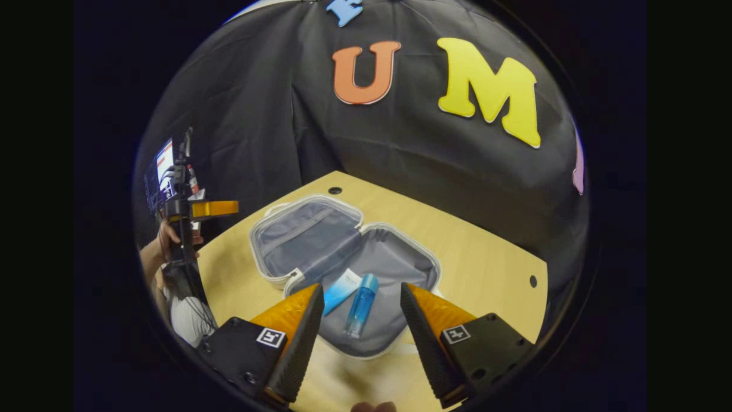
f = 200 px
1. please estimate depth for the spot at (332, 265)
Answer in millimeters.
328 mm from the camera.
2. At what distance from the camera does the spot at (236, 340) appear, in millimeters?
Around 52 mm.
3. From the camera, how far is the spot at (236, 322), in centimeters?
6.4 cm from the camera.
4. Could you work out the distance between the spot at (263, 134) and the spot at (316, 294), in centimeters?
roughly 85.9 cm
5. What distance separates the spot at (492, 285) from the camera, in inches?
That's 14.7 in.
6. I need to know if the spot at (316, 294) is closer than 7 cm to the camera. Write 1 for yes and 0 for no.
0
